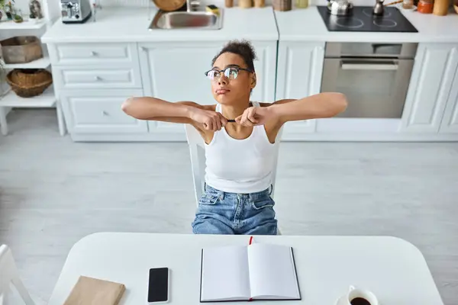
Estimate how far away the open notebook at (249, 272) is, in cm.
130.3
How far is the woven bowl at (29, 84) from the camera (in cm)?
315.2
